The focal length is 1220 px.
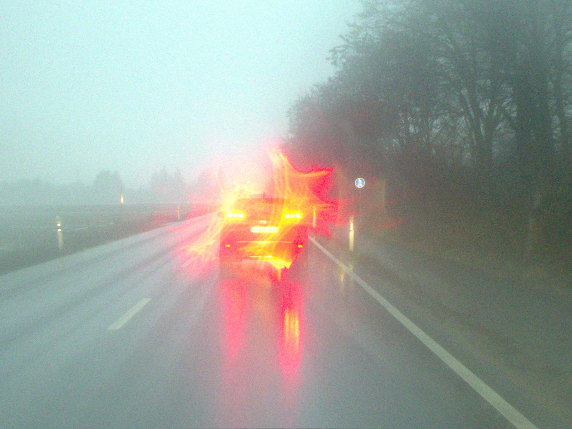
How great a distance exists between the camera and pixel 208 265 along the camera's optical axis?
22.9 m

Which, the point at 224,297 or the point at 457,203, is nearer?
the point at 224,297

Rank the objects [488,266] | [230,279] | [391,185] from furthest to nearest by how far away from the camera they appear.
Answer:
[391,185]
[488,266]
[230,279]

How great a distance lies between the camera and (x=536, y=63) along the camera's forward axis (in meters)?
45.3

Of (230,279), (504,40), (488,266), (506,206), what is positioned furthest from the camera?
(504,40)

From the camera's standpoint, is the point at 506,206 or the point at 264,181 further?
the point at 506,206

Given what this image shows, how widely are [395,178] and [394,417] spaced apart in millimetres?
68292

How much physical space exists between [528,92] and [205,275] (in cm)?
2657

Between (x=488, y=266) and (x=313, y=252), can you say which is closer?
(x=313, y=252)

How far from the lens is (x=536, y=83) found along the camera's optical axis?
4601cm

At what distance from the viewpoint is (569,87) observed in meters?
45.8

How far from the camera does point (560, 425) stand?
928cm

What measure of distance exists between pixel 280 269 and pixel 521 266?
7.81 m

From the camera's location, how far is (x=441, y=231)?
44852 millimetres

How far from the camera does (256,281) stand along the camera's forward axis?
23122 mm

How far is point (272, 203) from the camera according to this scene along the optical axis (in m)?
23.2

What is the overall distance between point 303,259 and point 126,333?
366 inches

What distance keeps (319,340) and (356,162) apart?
179 feet

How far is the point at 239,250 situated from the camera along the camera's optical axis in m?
23.0

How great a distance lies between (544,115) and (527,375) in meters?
36.9

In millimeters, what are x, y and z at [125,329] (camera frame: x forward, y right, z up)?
(13916, -1823, -1295)

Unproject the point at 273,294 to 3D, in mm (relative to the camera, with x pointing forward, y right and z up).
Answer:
(23295, -238, -1501)

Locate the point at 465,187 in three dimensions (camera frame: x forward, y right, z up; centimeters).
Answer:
(4210, 616, 93)
